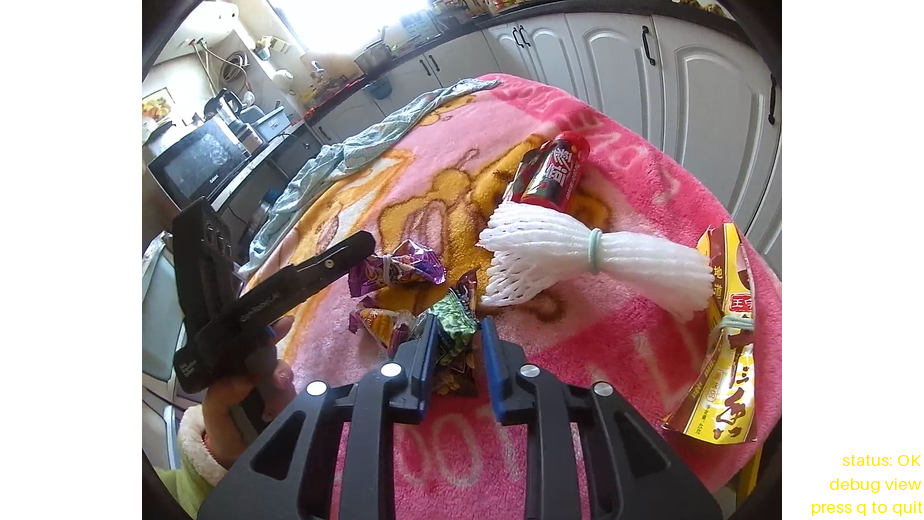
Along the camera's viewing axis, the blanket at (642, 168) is 153 millimeters out.
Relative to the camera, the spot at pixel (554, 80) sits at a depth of 880 millimeters.
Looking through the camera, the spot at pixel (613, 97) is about 617 millimeters away.
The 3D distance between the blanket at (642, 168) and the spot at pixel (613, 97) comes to 818 millimeters.
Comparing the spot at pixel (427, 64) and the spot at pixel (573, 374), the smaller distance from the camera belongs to the spot at pixel (573, 374).
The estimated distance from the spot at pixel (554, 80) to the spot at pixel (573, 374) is 1284 millimeters.
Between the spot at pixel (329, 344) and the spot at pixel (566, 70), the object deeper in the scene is the spot at pixel (566, 70).
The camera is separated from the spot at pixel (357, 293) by 201 millimeters.
